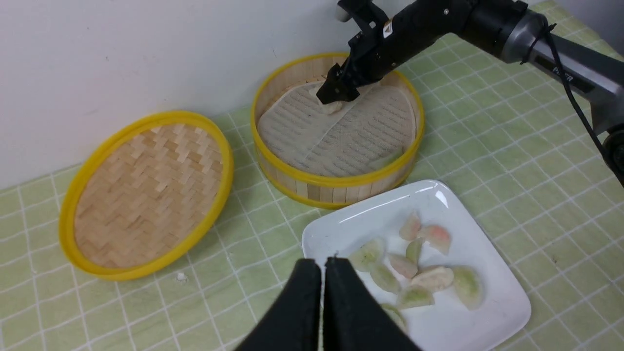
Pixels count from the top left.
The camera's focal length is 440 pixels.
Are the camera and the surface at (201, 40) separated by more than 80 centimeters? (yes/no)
No.
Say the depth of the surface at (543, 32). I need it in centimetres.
The surface at (543, 32) lies at roughly 48.4 centimeters from the camera.
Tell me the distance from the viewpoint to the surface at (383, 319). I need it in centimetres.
The depth of the surface at (383, 319) is 8.4 centimeters.
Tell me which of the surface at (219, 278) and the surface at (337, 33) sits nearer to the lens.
Checking the surface at (219, 278) against the surface at (337, 33), the one with less depth is the surface at (219, 278).
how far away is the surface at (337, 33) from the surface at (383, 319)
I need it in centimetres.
The distance from the surface at (383, 319) to the surface at (337, 33) is 70.1 centimeters.
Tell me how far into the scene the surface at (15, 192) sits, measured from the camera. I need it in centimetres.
The camera sees the surface at (15, 192) at a depth of 66.1 centimeters.
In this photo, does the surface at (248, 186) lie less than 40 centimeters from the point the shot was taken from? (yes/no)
No.
